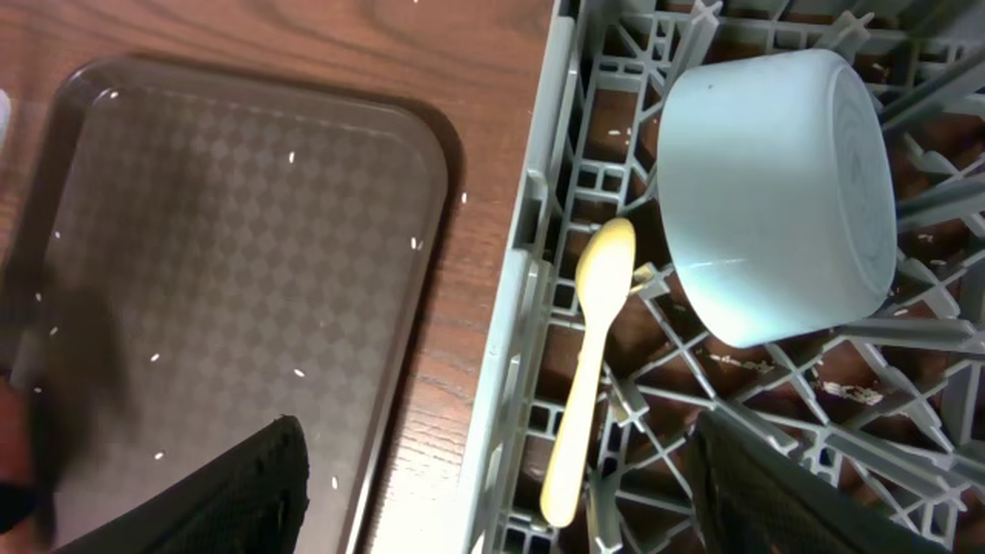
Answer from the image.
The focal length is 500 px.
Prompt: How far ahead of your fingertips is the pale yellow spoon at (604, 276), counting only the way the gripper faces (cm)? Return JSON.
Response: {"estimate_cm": 15.2}

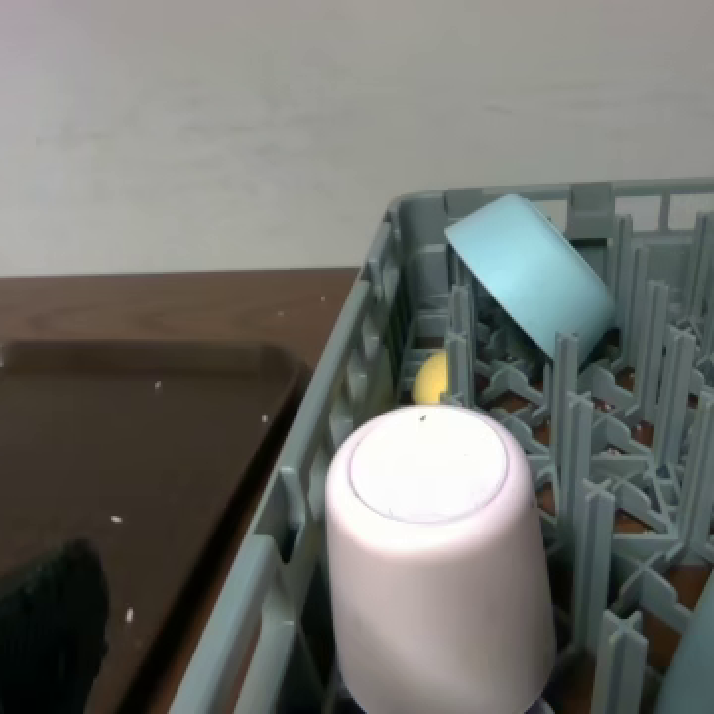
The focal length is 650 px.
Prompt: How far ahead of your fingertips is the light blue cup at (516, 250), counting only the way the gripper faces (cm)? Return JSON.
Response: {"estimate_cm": 27.1}

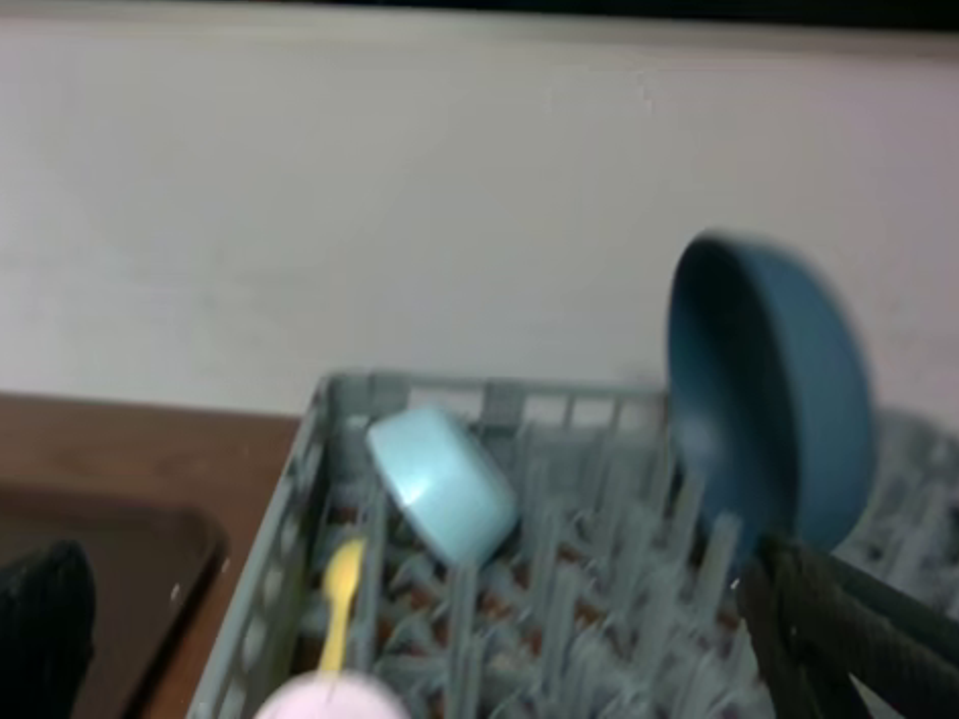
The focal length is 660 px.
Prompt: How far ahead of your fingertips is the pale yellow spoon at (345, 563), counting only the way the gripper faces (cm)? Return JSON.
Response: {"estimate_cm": 25.7}

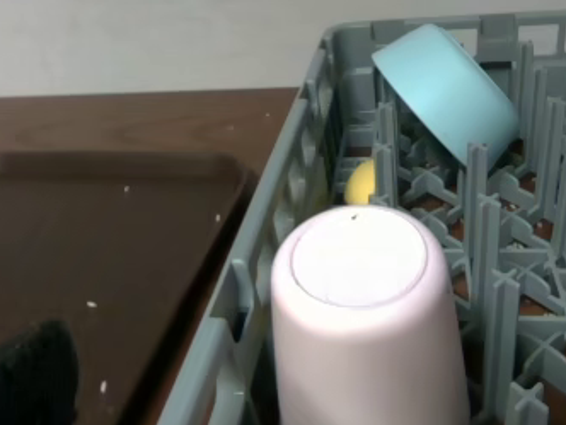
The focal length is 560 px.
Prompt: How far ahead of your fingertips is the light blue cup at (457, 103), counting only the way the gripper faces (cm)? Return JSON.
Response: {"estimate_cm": 25.8}

